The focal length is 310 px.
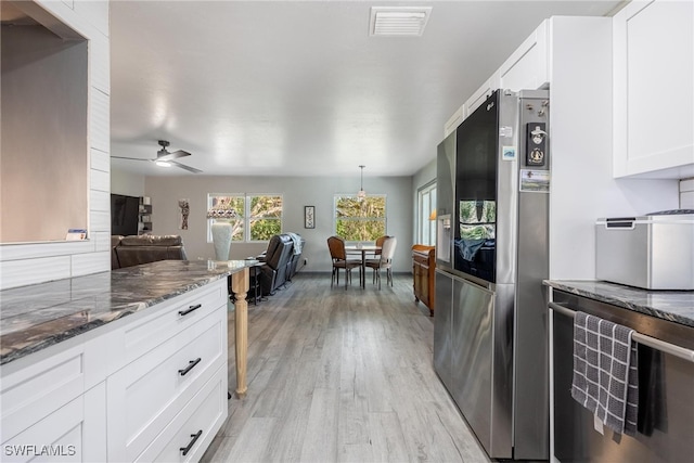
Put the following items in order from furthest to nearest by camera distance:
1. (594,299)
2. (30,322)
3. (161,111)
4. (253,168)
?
(253,168) → (161,111) → (594,299) → (30,322)

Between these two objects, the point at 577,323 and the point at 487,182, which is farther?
the point at 487,182

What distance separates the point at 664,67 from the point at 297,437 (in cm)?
236

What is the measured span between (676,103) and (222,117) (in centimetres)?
379

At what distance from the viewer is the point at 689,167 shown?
1.17m

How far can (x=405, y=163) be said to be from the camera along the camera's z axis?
6.10m

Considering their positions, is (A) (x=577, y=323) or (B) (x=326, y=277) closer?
(A) (x=577, y=323)

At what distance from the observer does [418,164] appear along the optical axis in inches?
245

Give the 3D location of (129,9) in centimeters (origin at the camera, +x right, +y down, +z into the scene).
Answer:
(-129, -132, 181)

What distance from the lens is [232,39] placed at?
2.11 metres

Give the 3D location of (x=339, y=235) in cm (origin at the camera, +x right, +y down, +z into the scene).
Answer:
(-18, 11, 775)

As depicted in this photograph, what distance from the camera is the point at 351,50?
2.23 m

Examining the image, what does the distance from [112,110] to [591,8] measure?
172 inches

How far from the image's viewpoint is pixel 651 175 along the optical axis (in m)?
1.34

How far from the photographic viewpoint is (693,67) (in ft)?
3.60

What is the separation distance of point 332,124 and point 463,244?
259 cm

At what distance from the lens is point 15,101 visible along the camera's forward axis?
1398mm

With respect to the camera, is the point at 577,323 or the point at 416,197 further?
the point at 416,197

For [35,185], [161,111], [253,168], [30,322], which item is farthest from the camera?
[253,168]

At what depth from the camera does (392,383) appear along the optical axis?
7.38 ft

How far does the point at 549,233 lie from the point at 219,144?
4.72m

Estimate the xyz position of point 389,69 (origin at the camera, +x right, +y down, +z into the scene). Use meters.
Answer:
(0.35, -1.32, 2.51)

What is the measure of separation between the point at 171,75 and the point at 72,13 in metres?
1.30
